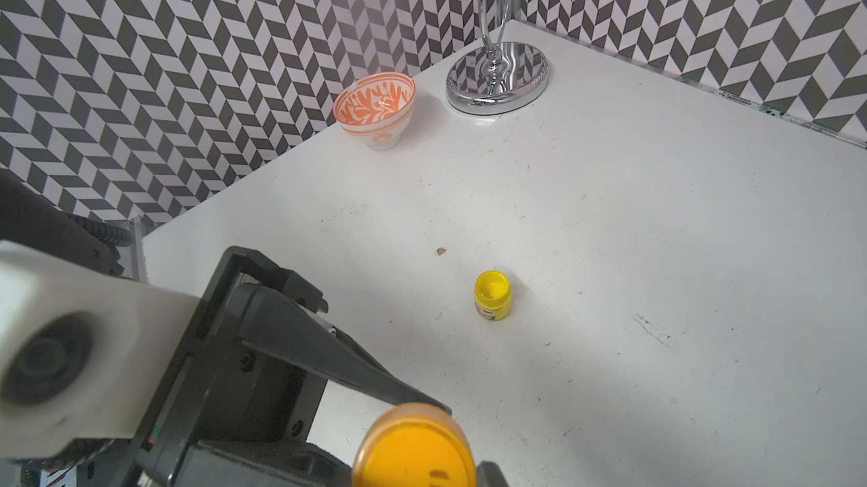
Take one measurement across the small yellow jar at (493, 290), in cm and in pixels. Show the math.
Physical size ≈ 4.3 cm
Edge pixels: (493, 270), (493, 320)
Apparent size = 320 - 270 = 50 px
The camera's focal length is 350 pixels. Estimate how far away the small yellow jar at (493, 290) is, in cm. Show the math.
Distance = focal length * physical size / apparent size = 350 * 4.3 / 50 = 30.1 cm
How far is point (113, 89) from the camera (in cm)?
43.4
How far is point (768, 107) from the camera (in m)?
0.39
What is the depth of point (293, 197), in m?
0.49
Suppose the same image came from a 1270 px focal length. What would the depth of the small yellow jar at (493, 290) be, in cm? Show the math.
Distance = focal length * physical size / apparent size = 1270 * 4.3 / 50 = 109.2 cm
